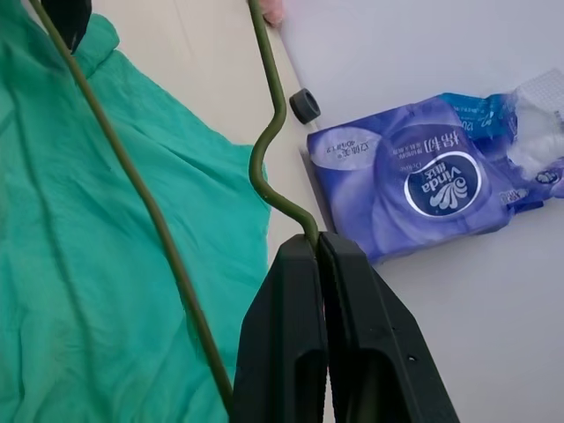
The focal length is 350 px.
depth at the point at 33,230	186 mm.
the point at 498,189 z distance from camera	487 mm.
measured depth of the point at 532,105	492 mm.
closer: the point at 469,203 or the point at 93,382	The point at 93,382.
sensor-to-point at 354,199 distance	518 mm.
